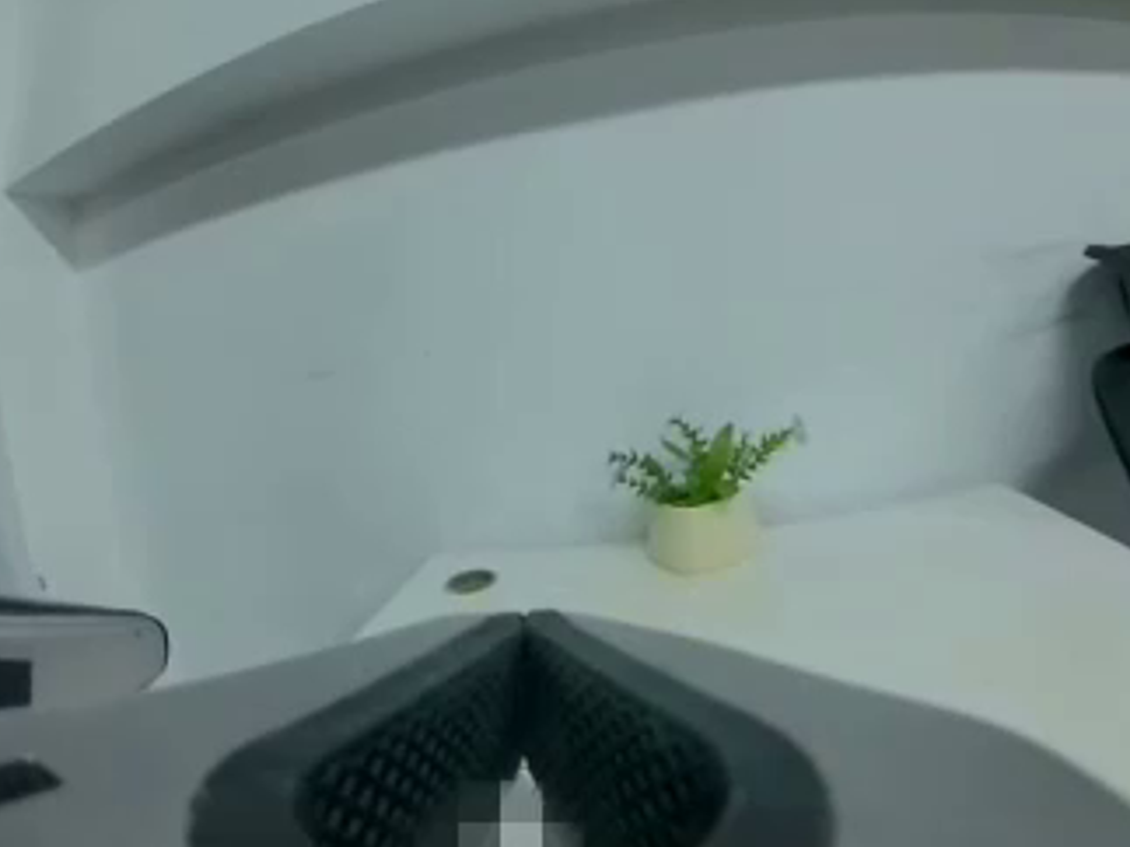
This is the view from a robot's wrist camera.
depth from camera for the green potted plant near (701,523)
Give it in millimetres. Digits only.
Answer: 557
